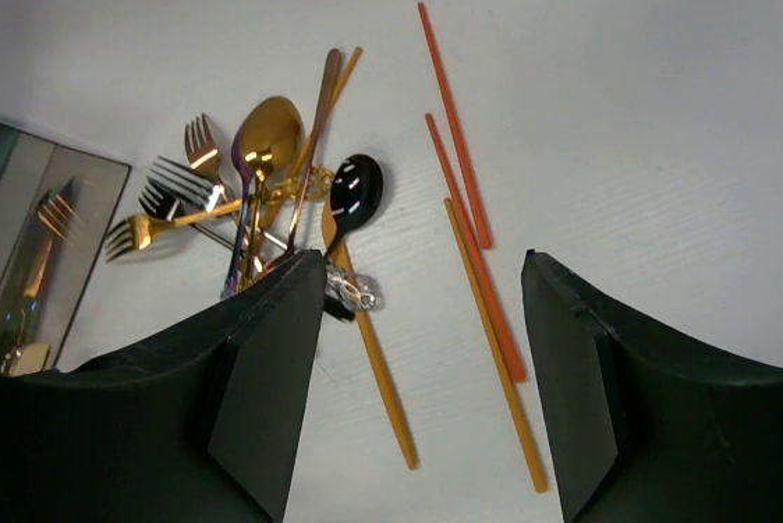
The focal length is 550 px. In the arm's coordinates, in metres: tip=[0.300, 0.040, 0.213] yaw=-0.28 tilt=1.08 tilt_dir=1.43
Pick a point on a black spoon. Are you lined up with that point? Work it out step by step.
Black spoon: pixel (355, 188)
Going straight down, the gripper lands at: (511, 284)
Error right in the picture ≈ -0.099 m
Error up in the picture ≈ 0.064 m
Picture right, in the arm's axes = (cos(yaw), sin(yaw)) = (cos(-0.28), sin(-0.28)) = (0.961, -0.276)
Picture up, in the arm's axes = (-sin(yaw), cos(yaw)) = (0.276, 0.961)
Move = error right × picture right + error up × picture up = -0.099 × (0.961, -0.276) + 0.064 × (0.276, 0.961) = (-0.077, 0.089) m
Goal = tip + move = (0.300, 0.040) + (-0.077, 0.089) = (0.223, 0.129) m
Distance to move = √((-0.077)² + 0.089²) = 0.118 m
Lined up (within 0.02 m)? 0.118 ≥ 0.02, so no
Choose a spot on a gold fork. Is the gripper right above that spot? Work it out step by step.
Gold fork: pixel (38, 269)
Going straight down, the gripper lands at: (511, 284)
Error right in the picture ≈ -0.393 m
Error up in the picture ≈ 0.016 m
Picture right, in the arm's axes = (cos(yaw), sin(yaw)) = (cos(-0.28), sin(-0.28)) = (0.961, -0.276)
Picture up, in the arm's axes = (-sin(yaw), cos(yaw)) = (0.276, 0.961)
Move = error right × picture right + error up × picture up = -0.393 × (0.961, -0.276) + 0.016 × (0.276, 0.961) = (-0.373, 0.124) m
Goal = tip + move = (0.300, 0.040) + (-0.373, 0.124) = (-0.073, 0.164) m
Distance to move = √((-0.373)² + 0.124²) = 0.393 m
Lined up (within 0.02 m)? 0.393 ≥ 0.02, so no
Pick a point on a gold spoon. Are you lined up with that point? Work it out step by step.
Gold spoon: pixel (268, 134)
Going straight down, the gripper lands at: (511, 284)
Error right in the picture ≈ -0.171 m
Error up in the picture ≈ 0.110 m
Picture right, in the arm's axes = (cos(yaw), sin(yaw)) = (cos(-0.28), sin(-0.28)) = (0.961, -0.276)
Picture up, in the arm's axes = (-sin(yaw), cos(yaw)) = (0.276, 0.961)
Move = error right × picture right + error up × picture up = -0.171 × (0.961, -0.276) + 0.110 × (0.276, 0.961) = (-0.134, 0.153) m
Goal = tip + move = (0.300, 0.040) + (-0.134, 0.153) = (0.166, 0.193) m
Distance to move = √((-0.134)² + 0.153²) = 0.203 m
Lined up (within 0.02 m)? 0.203 ≥ 0.02, so no
